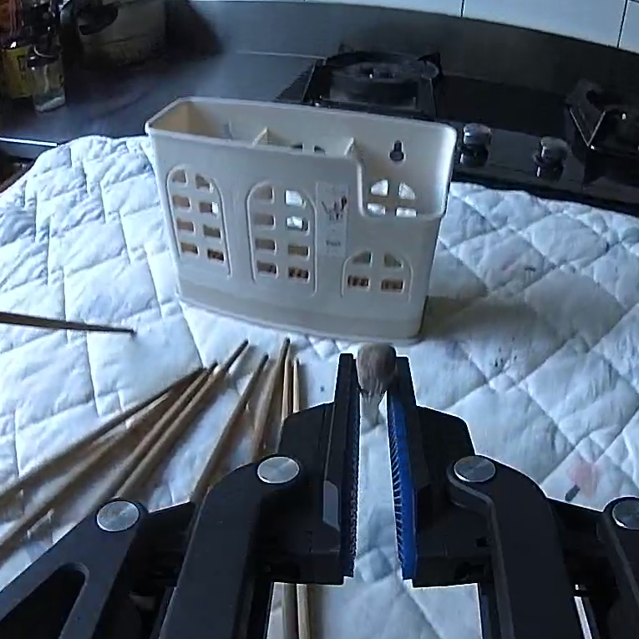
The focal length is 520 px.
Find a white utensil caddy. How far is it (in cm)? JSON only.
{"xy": [305, 219], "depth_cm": 31.1}
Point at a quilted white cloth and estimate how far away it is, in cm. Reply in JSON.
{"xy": [555, 336], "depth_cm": 37.3}
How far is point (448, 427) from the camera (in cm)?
9.6
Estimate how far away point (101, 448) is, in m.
0.262
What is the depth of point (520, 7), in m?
0.915
